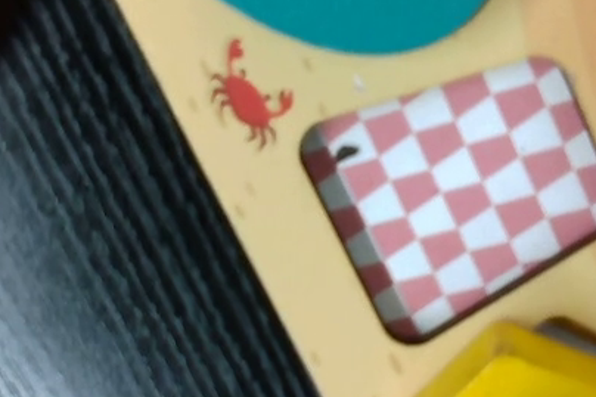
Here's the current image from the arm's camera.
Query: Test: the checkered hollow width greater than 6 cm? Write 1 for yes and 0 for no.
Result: 0
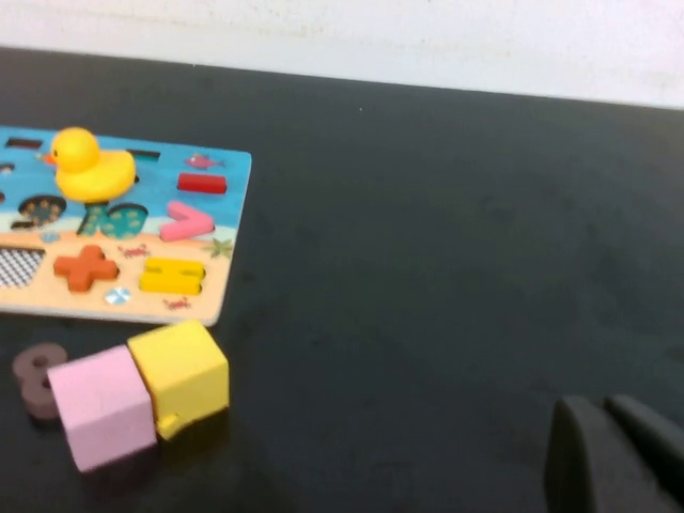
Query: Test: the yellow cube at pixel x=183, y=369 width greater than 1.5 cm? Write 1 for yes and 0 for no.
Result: 1
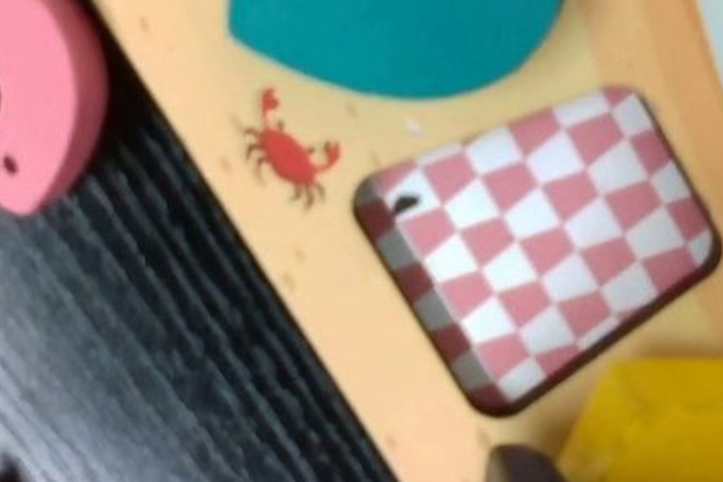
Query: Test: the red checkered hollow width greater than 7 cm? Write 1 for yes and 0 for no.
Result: 0
